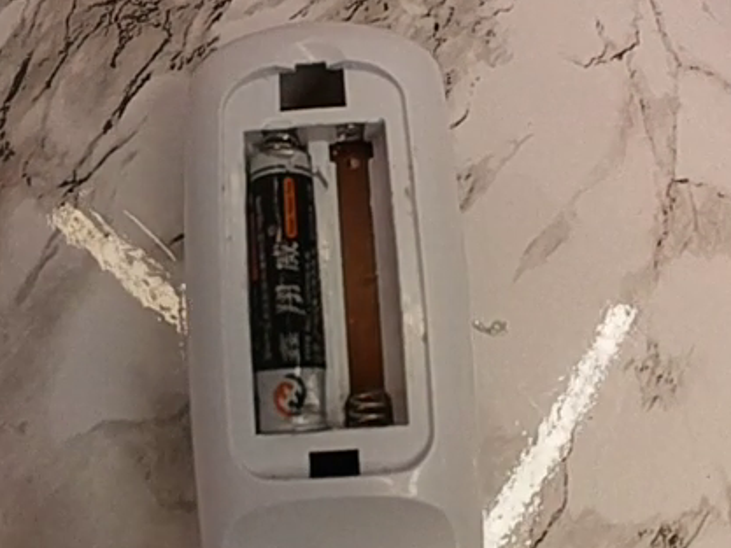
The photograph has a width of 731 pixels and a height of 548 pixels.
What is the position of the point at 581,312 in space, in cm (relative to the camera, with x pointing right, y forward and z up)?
(4.9, 12.8, -0.8)

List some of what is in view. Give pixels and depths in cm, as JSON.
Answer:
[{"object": "table", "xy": [684, 153], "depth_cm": 14.5}]

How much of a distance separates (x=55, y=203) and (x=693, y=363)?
15.2cm

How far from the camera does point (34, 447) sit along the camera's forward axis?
0.328 feet

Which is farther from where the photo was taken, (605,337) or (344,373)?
(605,337)

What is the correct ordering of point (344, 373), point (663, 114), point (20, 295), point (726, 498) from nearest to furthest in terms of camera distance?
point (344, 373) → point (20, 295) → point (726, 498) → point (663, 114)

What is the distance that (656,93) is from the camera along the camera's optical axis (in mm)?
148

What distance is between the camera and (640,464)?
123 mm

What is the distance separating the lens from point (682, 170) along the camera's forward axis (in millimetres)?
144

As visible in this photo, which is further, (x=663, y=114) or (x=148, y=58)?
(x=663, y=114)

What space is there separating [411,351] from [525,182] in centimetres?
6.7

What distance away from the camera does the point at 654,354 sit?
0.130 meters

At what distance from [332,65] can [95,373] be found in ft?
0.236

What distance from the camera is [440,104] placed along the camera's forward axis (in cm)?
9.5

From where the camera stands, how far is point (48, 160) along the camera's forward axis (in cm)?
11.3

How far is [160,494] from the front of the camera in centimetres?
10.3

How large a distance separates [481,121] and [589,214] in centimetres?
3.4

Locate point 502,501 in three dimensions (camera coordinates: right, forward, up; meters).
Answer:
(0.029, 0.115, -0.047)
